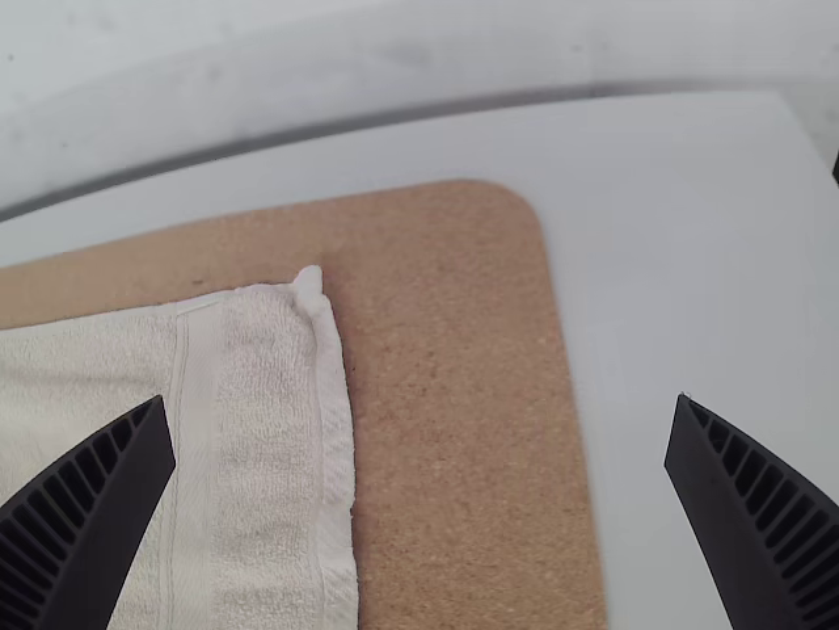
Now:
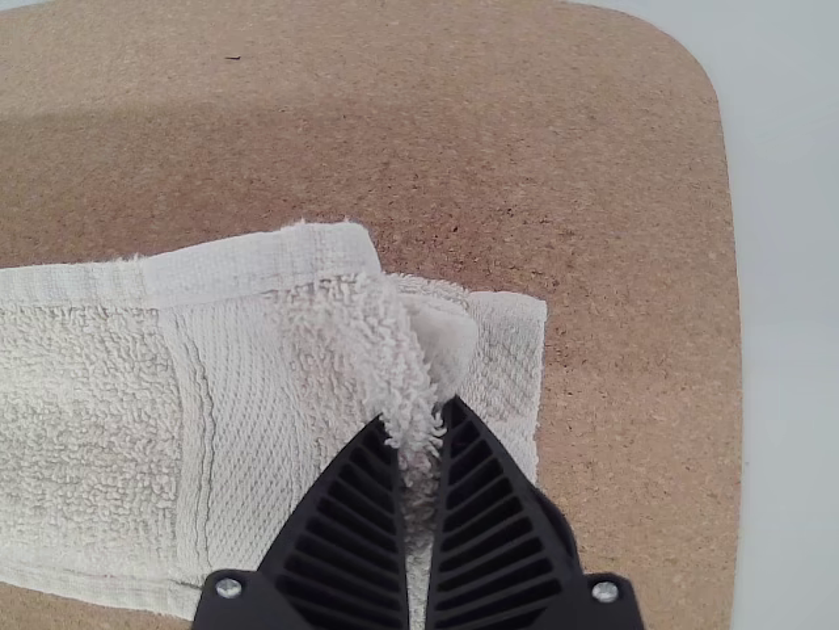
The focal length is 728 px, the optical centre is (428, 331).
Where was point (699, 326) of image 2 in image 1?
[536, 396]
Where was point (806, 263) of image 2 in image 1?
[630, 327]
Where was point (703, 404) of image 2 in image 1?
[545, 449]
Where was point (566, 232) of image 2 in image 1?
[431, 357]
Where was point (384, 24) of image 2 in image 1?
[298, 241]
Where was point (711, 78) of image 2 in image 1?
[541, 211]
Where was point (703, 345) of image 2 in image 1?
[540, 409]
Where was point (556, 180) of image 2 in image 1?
[421, 323]
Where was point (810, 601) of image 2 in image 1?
[676, 575]
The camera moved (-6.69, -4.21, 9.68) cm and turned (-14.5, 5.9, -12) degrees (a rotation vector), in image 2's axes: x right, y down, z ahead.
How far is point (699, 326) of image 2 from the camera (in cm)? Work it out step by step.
Match in image 1: (536, 396)
Lens distortion: too large to triangulate
Depth by eye: about 20.7 cm
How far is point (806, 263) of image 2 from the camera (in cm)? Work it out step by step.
Match in image 1: (630, 327)
Lens distortion: too large to triangulate
Depth by eye: about 22.0 cm
